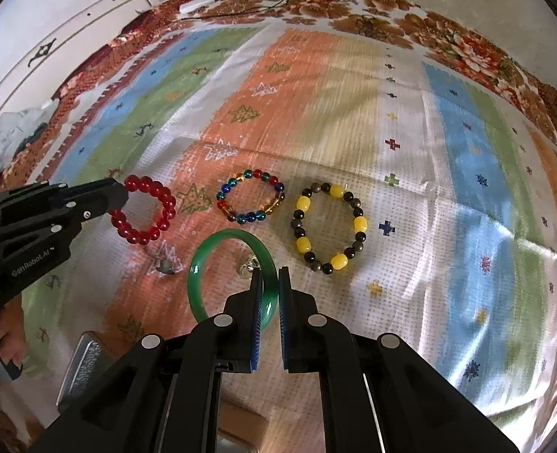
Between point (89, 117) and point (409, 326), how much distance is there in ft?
2.03

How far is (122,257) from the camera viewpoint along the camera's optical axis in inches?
7.95

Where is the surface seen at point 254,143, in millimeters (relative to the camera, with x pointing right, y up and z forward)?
(-27, 96, 257)

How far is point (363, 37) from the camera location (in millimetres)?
391

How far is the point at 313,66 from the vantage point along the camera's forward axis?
1.064ft

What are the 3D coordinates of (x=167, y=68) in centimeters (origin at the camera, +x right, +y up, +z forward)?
(-23.0, 33.0, 36.3)

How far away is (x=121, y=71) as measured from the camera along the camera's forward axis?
39.7 centimetres

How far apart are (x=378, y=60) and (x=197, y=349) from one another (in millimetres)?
504

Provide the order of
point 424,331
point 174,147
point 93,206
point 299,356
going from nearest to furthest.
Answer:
1. point 299,356
2. point 93,206
3. point 424,331
4. point 174,147

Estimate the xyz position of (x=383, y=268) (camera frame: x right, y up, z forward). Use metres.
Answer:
(0.093, -0.037, 0.190)

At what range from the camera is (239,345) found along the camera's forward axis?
7.0 centimetres

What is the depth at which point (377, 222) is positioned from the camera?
0.21 m

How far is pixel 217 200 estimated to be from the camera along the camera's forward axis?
9.01 inches

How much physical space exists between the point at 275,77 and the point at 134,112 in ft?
0.80

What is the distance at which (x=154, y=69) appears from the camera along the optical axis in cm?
37.1

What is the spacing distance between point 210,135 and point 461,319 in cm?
35.2

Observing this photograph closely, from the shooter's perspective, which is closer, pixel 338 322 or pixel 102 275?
pixel 338 322

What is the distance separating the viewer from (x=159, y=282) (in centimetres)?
19.5

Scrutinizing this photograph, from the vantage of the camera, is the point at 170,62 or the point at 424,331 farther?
the point at 170,62

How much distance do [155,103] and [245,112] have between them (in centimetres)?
17.2

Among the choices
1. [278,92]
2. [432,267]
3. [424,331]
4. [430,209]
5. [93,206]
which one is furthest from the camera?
[278,92]

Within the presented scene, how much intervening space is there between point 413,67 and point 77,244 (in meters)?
0.64

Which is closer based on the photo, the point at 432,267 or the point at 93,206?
the point at 93,206
